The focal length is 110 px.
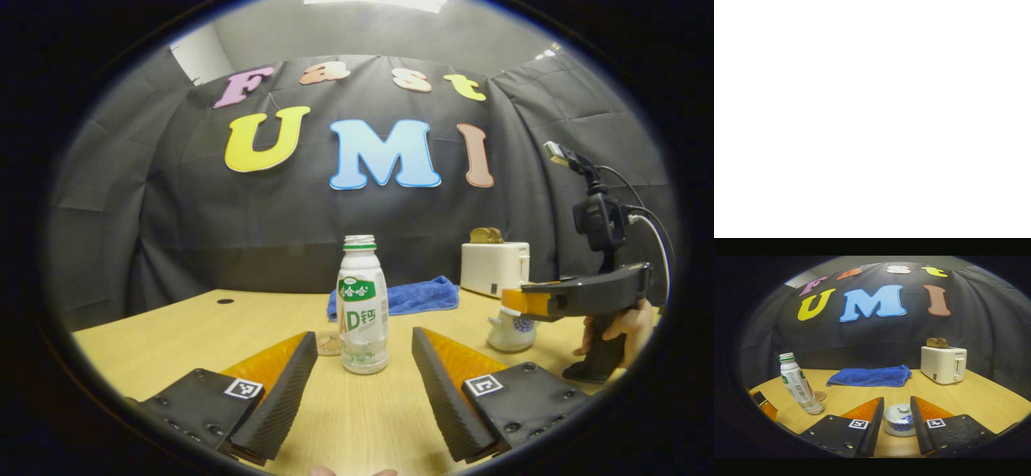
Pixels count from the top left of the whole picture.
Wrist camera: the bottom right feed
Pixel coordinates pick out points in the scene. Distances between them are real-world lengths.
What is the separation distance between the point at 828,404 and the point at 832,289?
77.2 centimetres

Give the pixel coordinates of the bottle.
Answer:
(797, 388)

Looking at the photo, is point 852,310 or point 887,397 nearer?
point 887,397

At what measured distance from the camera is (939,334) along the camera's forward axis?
0.475 meters

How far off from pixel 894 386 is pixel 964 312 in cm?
63.6

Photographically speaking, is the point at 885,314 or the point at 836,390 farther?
the point at 885,314

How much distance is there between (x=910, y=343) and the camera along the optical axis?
52.3 centimetres

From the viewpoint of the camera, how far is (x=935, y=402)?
22.4 cm

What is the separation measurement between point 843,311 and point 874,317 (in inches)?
8.07

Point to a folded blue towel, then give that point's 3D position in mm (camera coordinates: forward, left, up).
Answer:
(868, 377), at (426, 17, -94)

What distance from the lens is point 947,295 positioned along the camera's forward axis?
39.9cm

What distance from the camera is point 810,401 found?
206 millimetres

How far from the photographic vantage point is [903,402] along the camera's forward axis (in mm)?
262

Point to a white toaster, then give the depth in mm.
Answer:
(942, 365), 300 mm

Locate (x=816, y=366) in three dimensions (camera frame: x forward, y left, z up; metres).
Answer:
(0.688, 0.415, -0.079)

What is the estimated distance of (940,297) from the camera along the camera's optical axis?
417 millimetres

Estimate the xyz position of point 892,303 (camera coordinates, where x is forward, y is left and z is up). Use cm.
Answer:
(48.9, -9.9, 33.2)

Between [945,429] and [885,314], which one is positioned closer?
[945,429]

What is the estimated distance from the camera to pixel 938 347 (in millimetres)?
358

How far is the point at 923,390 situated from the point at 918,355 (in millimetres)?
279
